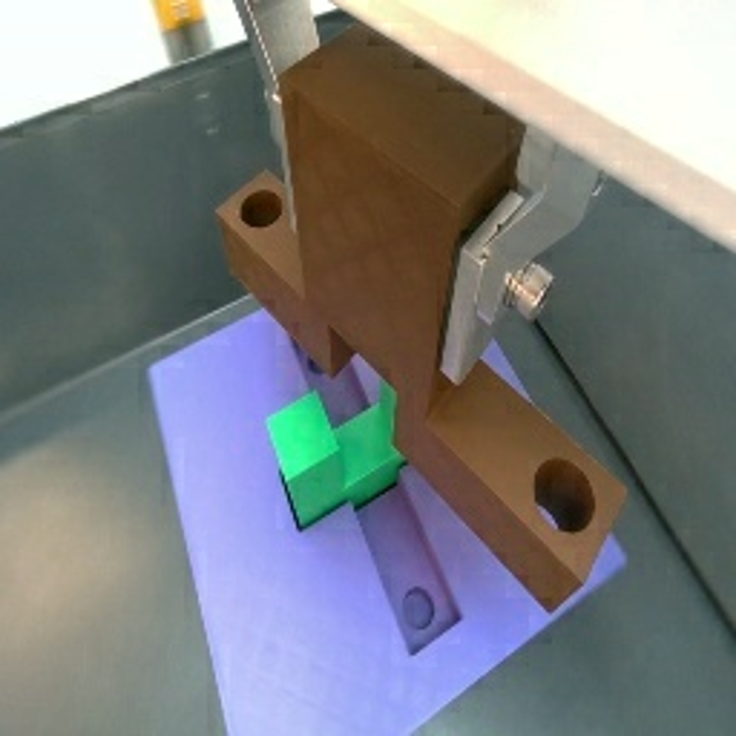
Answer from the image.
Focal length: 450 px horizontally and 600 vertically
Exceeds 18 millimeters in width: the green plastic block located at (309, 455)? Yep.
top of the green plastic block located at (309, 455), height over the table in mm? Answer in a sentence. Its top is 105 millimeters up.
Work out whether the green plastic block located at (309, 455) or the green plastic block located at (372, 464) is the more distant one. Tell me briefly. the green plastic block located at (372, 464)
